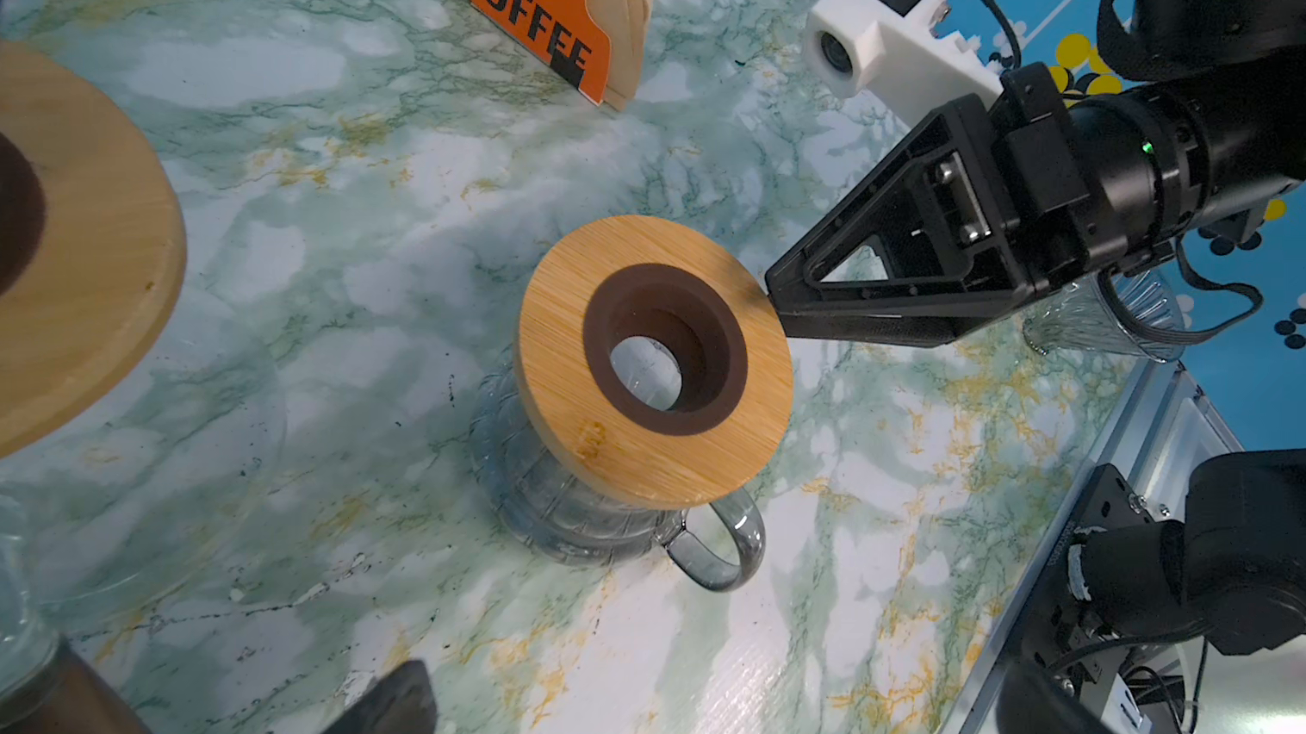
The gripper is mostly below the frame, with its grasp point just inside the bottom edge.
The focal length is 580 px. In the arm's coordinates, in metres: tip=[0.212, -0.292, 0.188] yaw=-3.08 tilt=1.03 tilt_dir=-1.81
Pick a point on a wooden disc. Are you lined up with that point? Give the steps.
Wooden disc: at (651, 468)
Spot straight below the gripper: (511, 688)
Gap right in the image ~ 0.014 m
Gap up in the image ~ 0.056 m
Image right, in the arm's axes = (cos(yaw), sin(yaw)) = (cos(-3.08), sin(-3.08)) = (-0.998, -0.062)
Image up, in the arm's axes = (-sin(yaw), cos(yaw)) = (0.062, -0.998)
Move = gap right * image right + gap up * image up = 0.014 * (-0.998, -0.062) + 0.056 * (0.062, -0.998) = (-0.010, -0.057) m
Goal = tip + move = (0.212, -0.292) + (-0.010, -0.057) = (0.202, -0.349) m
Distance to move = sqrt((-0.010)**2 + (-0.057)**2) = 0.058 m
Lined up (within 0.02 m)? 0.058 >= 0.02, so no
